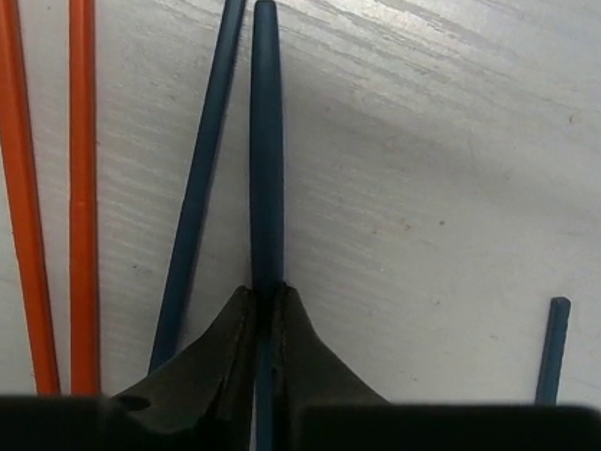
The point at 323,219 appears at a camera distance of 14.5 centimeters.
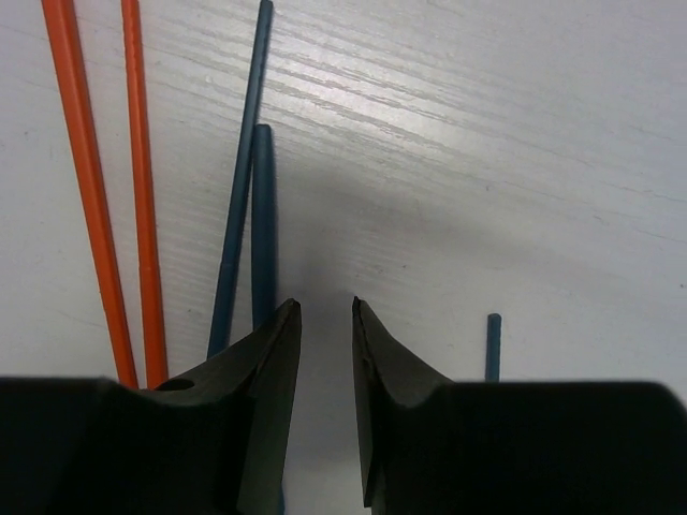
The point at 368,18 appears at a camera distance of 13.3 centimeters.
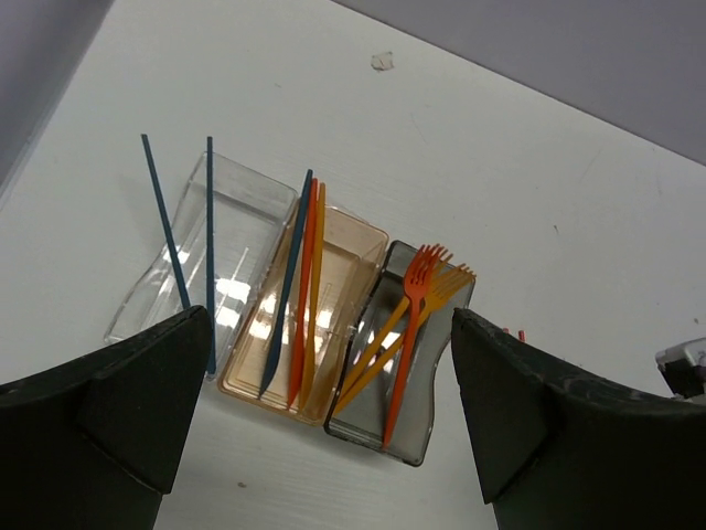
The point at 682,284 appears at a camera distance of 50.8 centimeters.
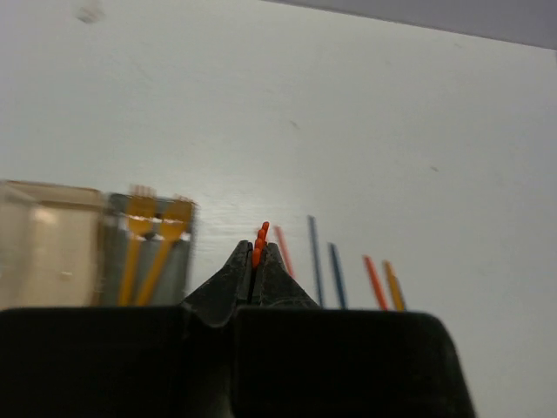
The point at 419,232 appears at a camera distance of 44.6 centimeters.
